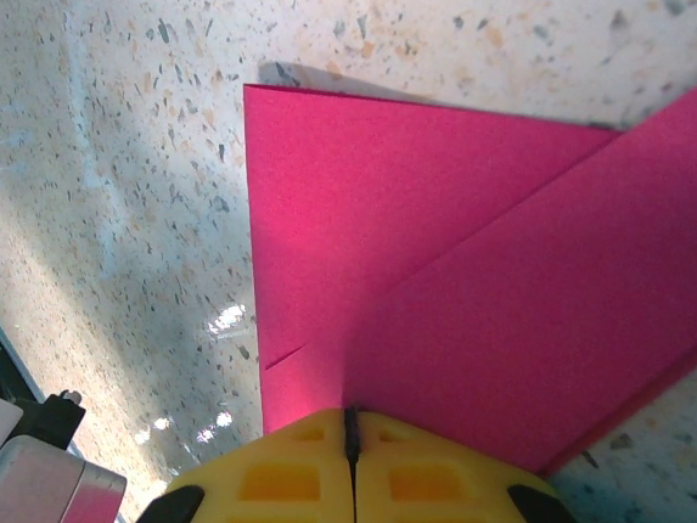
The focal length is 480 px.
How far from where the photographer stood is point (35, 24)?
0.485 feet

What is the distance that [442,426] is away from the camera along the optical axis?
2.95 inches

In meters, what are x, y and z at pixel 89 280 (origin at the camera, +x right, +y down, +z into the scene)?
(-0.100, 0.007, 0.182)

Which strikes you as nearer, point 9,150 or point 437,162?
point 437,162

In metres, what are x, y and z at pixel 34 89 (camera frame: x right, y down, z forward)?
(-0.110, -0.060, 0.165)

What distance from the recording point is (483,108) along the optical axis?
5.8 centimetres

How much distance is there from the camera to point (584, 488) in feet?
0.210

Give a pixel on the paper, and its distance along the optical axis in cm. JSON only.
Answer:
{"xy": [443, 266], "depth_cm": 6.6}

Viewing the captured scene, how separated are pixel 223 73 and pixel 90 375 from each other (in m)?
0.185

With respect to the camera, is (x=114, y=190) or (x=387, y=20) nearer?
(x=387, y=20)

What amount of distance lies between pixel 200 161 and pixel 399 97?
0.184ft

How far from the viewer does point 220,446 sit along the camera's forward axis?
14.2 centimetres

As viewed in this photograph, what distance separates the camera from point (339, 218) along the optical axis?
3.04 inches

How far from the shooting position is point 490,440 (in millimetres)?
70

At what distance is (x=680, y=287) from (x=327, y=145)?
50 millimetres

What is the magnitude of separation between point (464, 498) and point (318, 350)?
3.8 cm

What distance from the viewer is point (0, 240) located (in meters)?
0.275
